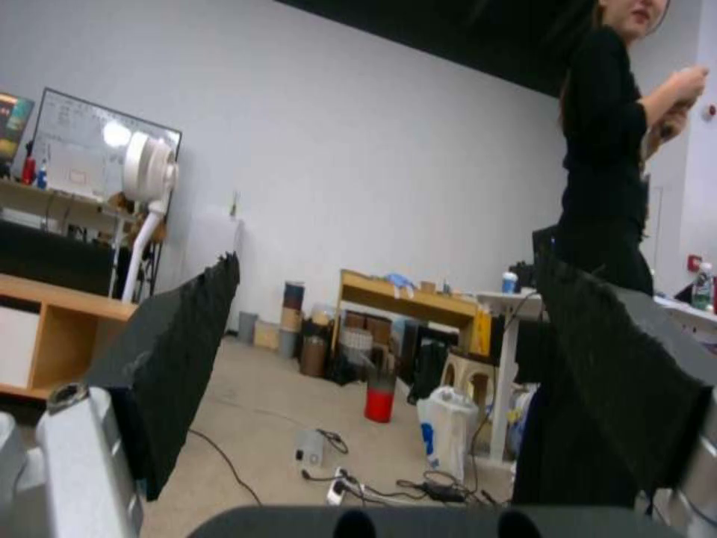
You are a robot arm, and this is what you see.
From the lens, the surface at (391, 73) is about 4.8 metres away.
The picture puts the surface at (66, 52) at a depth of 4.2 metres.
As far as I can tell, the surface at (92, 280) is 1.6 metres from the camera.
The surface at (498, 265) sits 4.9 metres from the camera.
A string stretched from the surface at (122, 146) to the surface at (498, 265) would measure 4.8 metres.
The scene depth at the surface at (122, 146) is 4.1 metres.
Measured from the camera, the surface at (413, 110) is 4.9 metres away.
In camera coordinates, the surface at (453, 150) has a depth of 4.9 metres.
